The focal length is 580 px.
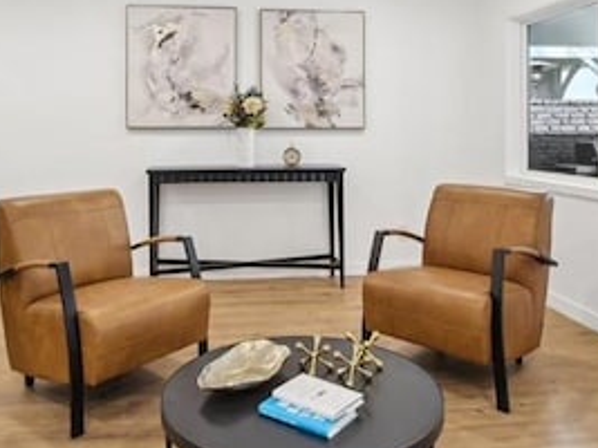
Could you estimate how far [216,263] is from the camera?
14.5ft

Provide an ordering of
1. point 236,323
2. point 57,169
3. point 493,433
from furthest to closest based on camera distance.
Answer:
point 57,169 → point 236,323 → point 493,433

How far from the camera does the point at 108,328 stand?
2344 mm

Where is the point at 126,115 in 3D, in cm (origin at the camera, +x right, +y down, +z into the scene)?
(-128, -82, 416)

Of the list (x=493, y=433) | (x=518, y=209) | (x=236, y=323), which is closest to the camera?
(x=493, y=433)

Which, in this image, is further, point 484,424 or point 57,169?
point 57,169

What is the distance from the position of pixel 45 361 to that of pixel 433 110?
3.37 metres

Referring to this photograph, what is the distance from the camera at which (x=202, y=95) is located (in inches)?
166

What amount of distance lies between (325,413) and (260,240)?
114 inches

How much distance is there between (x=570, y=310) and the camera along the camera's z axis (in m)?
3.75

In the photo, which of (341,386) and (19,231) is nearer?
(341,386)

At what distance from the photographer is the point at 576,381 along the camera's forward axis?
285cm

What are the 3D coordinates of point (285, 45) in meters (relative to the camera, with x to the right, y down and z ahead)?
(-0.11, -1.38, 4.29)

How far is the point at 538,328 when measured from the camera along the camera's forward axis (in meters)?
2.87

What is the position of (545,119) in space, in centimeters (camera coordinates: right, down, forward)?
(171, -75, 408)

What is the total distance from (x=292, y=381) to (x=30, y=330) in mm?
1243

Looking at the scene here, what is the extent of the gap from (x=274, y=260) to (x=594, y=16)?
8.92ft

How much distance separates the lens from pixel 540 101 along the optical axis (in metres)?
4.11

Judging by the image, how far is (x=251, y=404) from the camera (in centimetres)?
181

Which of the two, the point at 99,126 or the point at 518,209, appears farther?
the point at 99,126

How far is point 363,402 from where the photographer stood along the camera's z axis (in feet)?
5.96

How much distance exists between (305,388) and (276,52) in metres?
3.07

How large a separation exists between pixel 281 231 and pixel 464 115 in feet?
5.73
